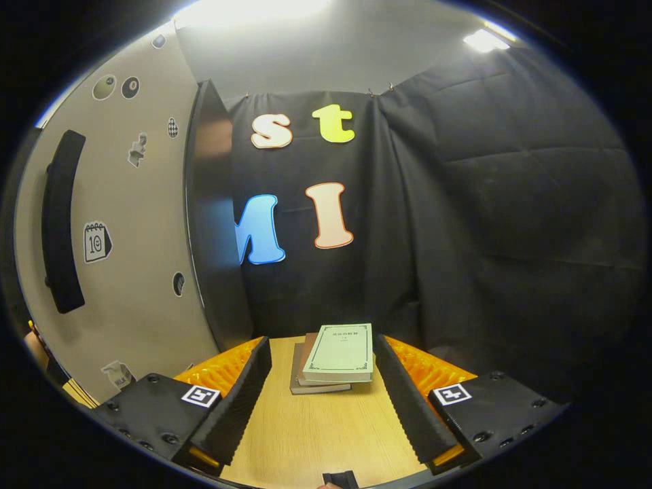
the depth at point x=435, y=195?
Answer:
Close to 686 mm.
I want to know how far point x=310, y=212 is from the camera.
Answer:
About 800 mm from the camera.
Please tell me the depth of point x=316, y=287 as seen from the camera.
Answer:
806 mm from the camera.
